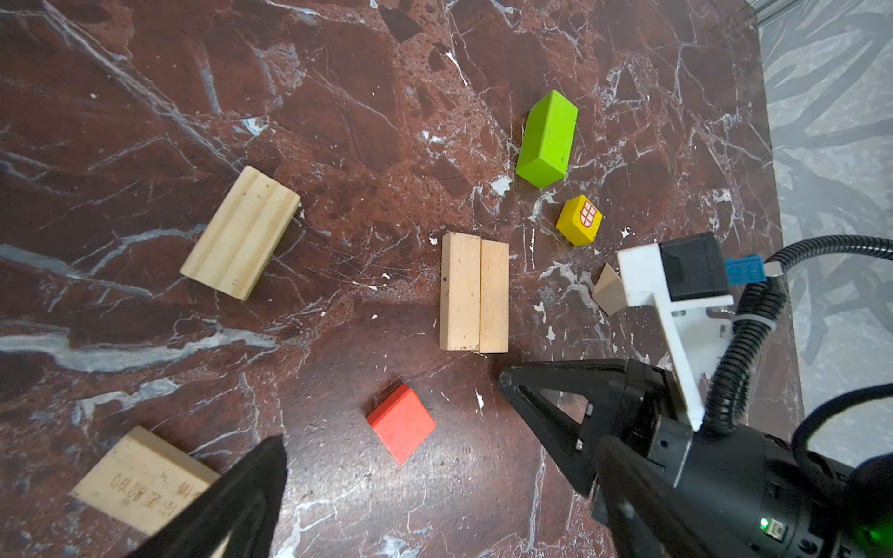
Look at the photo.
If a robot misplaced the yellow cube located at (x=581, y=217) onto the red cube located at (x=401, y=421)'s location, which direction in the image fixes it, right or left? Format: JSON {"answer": "right"}
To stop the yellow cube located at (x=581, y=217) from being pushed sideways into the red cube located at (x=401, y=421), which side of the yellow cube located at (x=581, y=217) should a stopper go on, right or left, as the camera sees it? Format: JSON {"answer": "left"}
